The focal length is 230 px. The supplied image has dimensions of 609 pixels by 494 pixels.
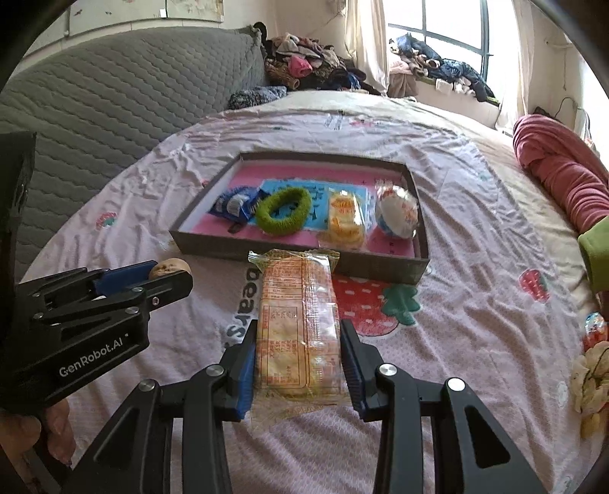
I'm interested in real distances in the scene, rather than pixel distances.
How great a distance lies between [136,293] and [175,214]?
0.28 meters

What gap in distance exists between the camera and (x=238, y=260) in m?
0.26

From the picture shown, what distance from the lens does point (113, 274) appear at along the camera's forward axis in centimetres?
12.4

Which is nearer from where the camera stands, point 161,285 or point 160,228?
point 161,285

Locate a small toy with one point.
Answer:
[592, 376]

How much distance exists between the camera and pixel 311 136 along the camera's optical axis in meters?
0.48

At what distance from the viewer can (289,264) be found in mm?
126

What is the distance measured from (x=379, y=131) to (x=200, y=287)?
22.40 inches

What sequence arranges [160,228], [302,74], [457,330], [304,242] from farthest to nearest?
[302,74]
[160,228]
[304,242]
[457,330]

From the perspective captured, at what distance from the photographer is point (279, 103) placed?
3.032 ft

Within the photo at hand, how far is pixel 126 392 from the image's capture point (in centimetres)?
14.4

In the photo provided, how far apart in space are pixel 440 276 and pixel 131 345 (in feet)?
0.89

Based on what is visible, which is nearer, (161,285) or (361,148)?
(161,285)

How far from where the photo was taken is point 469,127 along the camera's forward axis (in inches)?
30.74

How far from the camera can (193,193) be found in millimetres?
365

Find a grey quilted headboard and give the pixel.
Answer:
(113, 95)

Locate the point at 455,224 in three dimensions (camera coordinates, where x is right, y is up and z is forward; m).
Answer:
(0.215, 0.059, 0.275)

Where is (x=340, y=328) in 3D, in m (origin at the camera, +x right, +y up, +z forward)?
(0.018, -0.029, 0.105)

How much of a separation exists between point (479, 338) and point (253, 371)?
0.20 m
